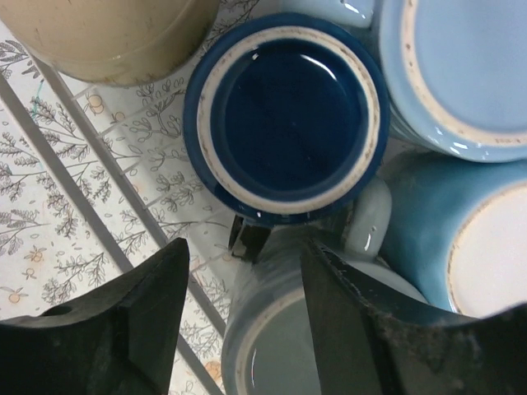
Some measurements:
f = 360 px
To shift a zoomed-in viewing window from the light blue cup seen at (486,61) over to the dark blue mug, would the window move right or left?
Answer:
left
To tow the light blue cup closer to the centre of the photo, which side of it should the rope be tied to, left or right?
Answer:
left
